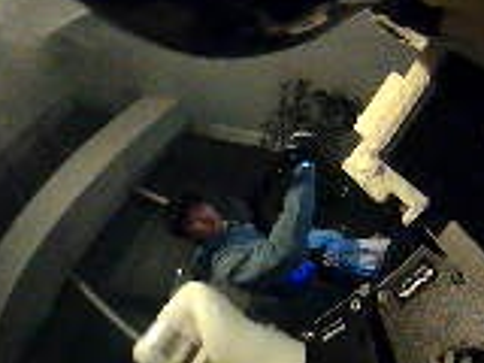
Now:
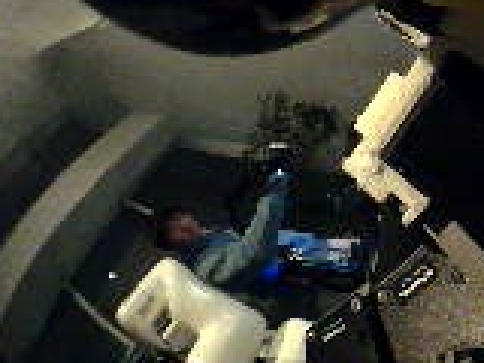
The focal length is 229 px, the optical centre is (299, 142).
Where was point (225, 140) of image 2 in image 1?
[239, 128]
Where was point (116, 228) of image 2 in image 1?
[124, 215]
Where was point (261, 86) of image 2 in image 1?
[280, 70]
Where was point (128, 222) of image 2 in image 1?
[136, 208]
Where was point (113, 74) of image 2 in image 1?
[122, 57]
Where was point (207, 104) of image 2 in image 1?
[221, 89]
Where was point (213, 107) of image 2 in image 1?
[227, 92]
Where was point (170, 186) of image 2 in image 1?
[181, 173]
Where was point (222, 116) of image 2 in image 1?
[236, 102]
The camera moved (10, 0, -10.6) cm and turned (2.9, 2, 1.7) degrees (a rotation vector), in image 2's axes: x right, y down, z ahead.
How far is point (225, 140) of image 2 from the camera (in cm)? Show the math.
Match in image 1: (239, 128)
Lens distortion: small
With the camera's turn undone = (239, 128) rotated by (-2.9, -2, -1.7) degrees = (230, 141)
Shift in x = 230 - 225 = 5 px, too small to triangulate
Depth by eye ~ 281.3 cm
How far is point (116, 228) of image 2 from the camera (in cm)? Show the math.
Match in image 1: (124, 215)
Lens distortion: too large to triangulate
Depth by eye ~ 213.6 cm
